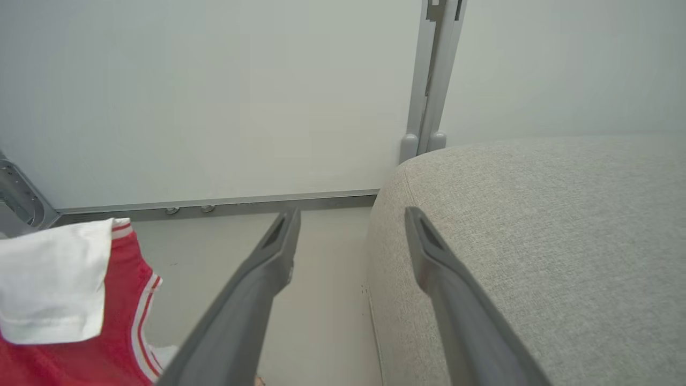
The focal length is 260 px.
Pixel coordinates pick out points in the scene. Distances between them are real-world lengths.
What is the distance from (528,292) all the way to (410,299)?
9.2 centimetres

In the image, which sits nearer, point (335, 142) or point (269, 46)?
point (269, 46)

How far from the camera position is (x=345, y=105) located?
55.4cm

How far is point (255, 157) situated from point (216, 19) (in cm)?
27.6

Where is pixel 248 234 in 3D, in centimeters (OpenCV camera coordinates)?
(-23.9, 11.2, 67.4)

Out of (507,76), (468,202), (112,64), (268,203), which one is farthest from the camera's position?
(268,203)

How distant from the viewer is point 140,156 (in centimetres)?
58.5

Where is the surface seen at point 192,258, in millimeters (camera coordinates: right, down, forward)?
(-355, 161, 619)

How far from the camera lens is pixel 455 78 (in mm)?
536

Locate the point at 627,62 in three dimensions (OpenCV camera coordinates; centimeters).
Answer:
(60.9, -27.4, 52.4)

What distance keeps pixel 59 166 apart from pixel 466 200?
841mm

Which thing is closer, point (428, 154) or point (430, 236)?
point (430, 236)

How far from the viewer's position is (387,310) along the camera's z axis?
0.895ft

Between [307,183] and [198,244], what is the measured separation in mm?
313

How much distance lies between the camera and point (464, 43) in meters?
0.499

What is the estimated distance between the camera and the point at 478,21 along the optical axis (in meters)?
0.475

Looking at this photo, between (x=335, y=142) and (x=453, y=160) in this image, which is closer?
(x=453, y=160)

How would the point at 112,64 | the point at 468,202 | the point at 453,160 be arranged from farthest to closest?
the point at 112,64
the point at 453,160
the point at 468,202

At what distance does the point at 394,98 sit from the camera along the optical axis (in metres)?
0.552

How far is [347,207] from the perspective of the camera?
2.420 ft

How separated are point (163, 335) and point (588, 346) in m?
0.610

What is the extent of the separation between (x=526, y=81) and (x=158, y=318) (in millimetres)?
894

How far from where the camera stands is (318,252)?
0.618m
